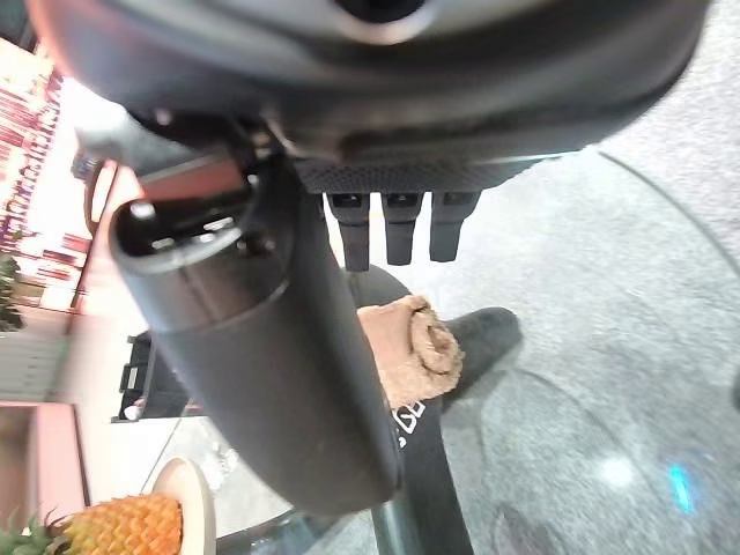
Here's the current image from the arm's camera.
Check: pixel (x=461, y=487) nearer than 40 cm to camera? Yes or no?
no
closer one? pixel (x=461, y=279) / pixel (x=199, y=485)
pixel (x=199, y=485)
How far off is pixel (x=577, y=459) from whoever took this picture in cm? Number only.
49.0
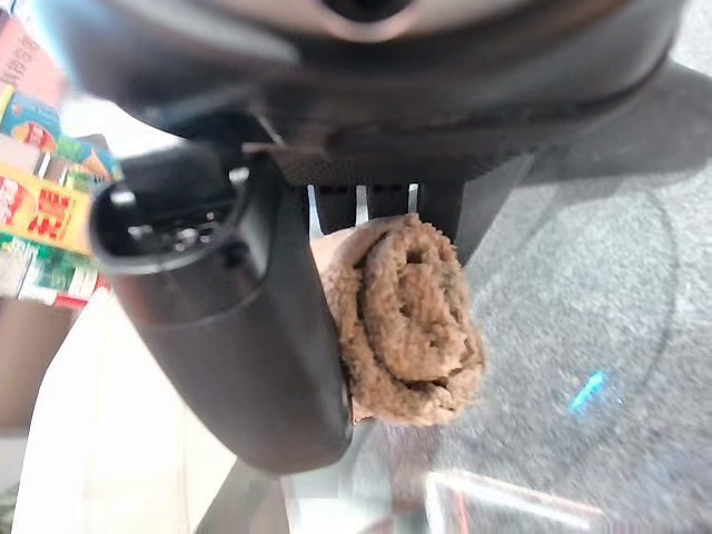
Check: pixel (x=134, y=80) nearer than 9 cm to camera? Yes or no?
yes
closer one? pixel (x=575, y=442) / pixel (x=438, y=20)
pixel (x=438, y=20)
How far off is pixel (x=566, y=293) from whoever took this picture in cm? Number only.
44.8
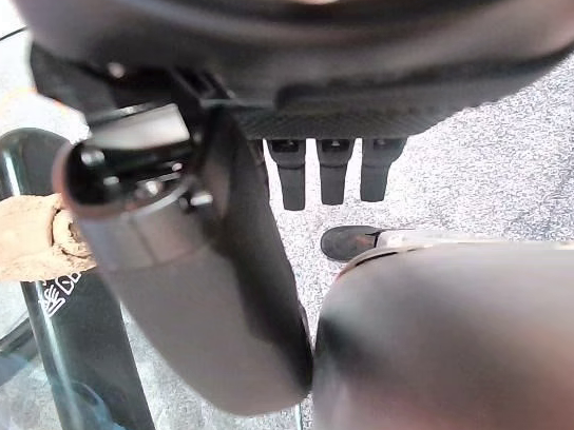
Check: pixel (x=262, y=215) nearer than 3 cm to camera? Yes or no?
no
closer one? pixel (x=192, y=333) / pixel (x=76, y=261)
pixel (x=192, y=333)
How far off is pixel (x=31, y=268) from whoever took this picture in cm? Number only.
34.1
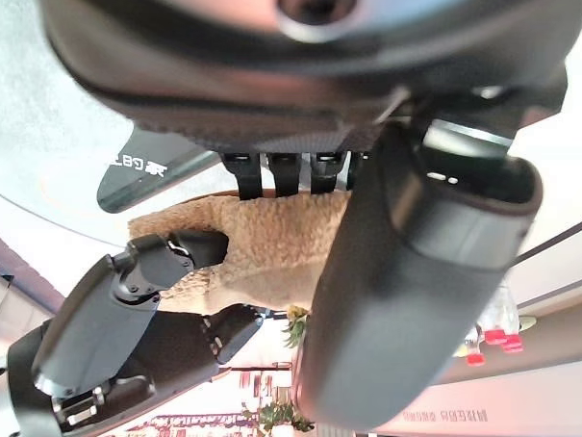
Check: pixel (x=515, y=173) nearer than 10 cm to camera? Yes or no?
yes
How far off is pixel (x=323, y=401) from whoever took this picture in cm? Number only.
9.1
